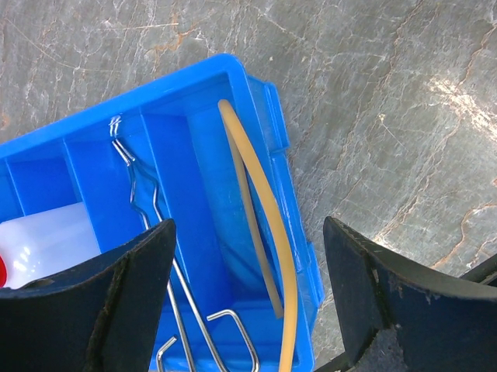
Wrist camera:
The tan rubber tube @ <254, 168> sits 0.029 m from the gripper's fingertips.
